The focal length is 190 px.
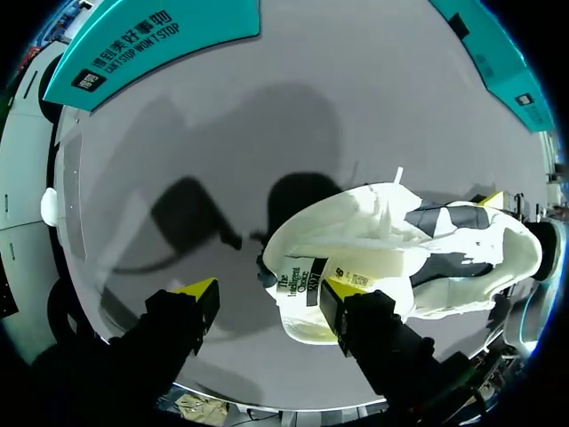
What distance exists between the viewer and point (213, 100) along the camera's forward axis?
166 millimetres

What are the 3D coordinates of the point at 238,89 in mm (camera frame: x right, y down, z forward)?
(-41, -128, 162)

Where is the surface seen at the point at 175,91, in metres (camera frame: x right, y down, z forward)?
(-0.125, -0.149, 0.170)

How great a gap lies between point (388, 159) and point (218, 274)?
0.211m

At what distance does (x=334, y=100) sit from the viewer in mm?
153

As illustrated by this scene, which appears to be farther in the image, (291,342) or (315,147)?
(291,342)

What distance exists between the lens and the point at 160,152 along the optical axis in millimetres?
181

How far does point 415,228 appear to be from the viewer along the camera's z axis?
0.150 metres

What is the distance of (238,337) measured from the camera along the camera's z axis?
0.198 m

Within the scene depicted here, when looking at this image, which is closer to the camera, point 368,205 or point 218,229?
point 368,205

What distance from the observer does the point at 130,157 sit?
7.38 inches

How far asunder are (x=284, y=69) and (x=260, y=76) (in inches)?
1.02

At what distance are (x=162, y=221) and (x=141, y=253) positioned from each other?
0.225ft

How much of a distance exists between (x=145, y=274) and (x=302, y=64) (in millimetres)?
326

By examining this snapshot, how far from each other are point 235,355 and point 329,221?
0.226m

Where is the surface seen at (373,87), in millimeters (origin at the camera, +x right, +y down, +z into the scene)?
(100, -131, 145)

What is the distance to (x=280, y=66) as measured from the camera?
6.06 inches

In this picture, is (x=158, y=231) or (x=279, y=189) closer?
(x=279, y=189)

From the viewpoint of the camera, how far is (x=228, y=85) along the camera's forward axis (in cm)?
16.3

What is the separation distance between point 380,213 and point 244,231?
0.426ft

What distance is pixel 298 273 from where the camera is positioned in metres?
0.135
